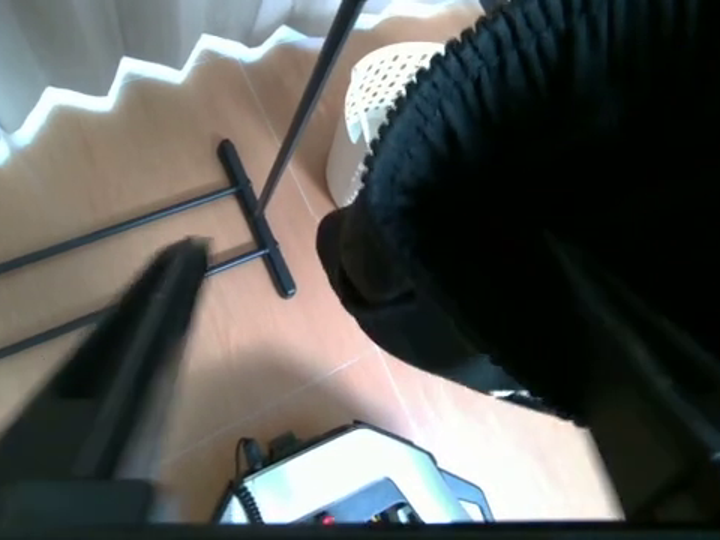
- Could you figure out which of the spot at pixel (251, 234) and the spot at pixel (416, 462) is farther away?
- the spot at pixel (251, 234)
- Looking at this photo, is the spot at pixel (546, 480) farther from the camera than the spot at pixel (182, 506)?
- yep
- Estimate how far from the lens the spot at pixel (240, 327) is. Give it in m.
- 1.103 metres
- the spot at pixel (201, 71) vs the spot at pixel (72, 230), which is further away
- the spot at pixel (201, 71)
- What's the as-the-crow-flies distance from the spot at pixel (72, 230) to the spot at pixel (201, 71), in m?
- 0.524 metres
